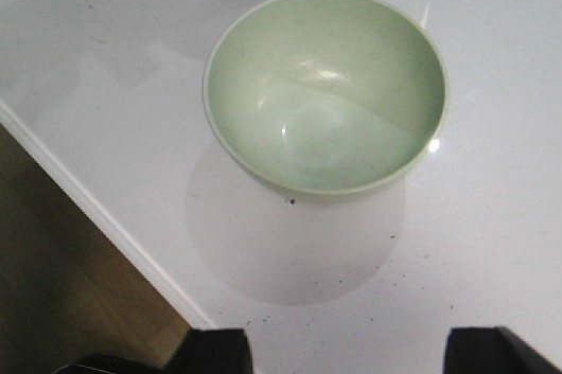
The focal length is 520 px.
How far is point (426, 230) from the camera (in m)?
0.32
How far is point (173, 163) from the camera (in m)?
0.33
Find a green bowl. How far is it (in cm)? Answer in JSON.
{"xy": [323, 85], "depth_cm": 33.5}
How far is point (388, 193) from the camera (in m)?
0.33
